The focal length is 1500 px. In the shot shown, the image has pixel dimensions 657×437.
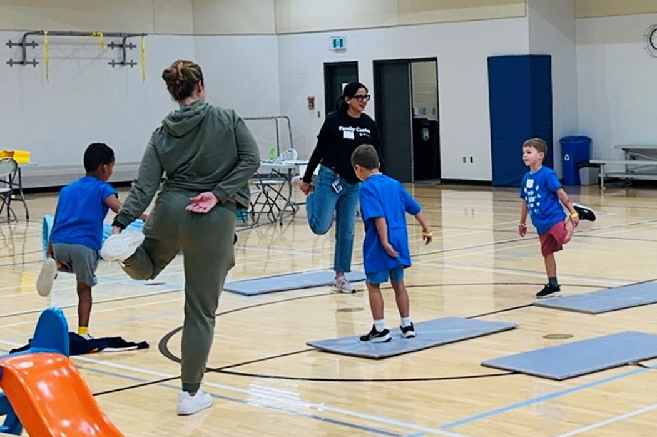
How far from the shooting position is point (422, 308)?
10.9 m

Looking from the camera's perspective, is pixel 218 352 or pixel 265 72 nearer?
pixel 218 352

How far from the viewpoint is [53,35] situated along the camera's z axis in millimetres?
26954

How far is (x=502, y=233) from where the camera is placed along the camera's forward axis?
16.8m

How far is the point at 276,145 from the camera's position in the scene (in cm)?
3023

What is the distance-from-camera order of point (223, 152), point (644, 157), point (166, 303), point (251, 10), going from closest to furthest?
1. point (223, 152)
2. point (166, 303)
3. point (644, 157)
4. point (251, 10)

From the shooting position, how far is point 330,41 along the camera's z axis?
28327 millimetres

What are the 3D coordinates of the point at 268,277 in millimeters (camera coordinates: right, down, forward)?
(-533, 516, 13251)

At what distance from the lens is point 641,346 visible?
8686mm

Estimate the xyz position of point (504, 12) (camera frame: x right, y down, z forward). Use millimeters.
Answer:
(2904, -3412, 24863)

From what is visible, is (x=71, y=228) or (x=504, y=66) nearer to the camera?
(x=71, y=228)

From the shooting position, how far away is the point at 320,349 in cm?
922

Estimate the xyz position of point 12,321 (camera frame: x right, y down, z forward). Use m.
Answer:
(-2.30, 0.75, 10.91)

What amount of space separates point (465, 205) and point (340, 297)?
10.0 metres

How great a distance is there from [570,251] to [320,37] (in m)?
14.8

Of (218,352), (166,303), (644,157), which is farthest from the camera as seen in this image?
(644,157)

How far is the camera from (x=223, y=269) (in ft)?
23.6

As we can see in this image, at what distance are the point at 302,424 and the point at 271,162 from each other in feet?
41.8

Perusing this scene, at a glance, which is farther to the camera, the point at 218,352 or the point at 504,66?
the point at 504,66

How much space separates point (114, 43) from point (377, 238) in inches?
773

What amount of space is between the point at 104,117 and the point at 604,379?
830 inches

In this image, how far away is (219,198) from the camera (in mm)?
7051

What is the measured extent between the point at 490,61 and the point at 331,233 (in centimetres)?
831
